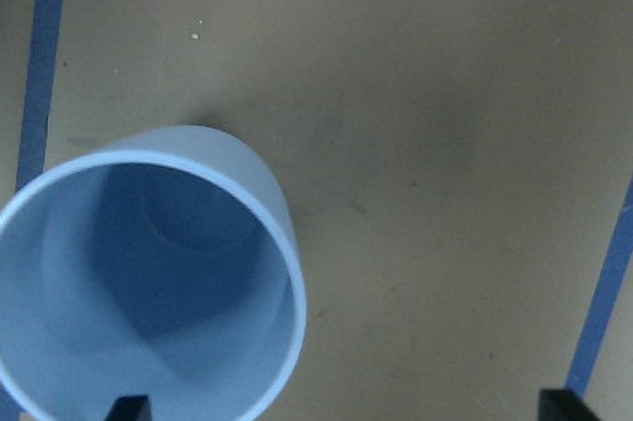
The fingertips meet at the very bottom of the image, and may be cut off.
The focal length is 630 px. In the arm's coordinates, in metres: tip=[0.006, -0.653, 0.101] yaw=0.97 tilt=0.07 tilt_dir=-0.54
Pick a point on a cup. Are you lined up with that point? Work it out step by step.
Cup: pixel (137, 272)
Going straight down, the gripper lands at: (323, 278)
Error right in the picture ≈ -0.070 m
Error up in the picture ≈ 0.013 m
Picture right, in the arm's axes = (cos(yaw), sin(yaw)) = (cos(0.97), sin(0.97)) = (0.565, 0.825)
Picture up, in the arm's axes = (-sin(yaw), cos(yaw)) = (-0.825, 0.565)
Move = error right × picture right + error up × picture up = -0.070 × (0.565, 0.825) + 0.013 × (-0.825, 0.565) = (-0.050, -0.050) m
Goal = tip + move = (0.006, -0.653) + (-0.050, -0.050) = (-0.044, -0.703) m
Length of the move = √((-0.050)² + (-0.050)²) = 0.071 m
Lined up (within 0.02 m)? 0.071 ≥ 0.02, so no
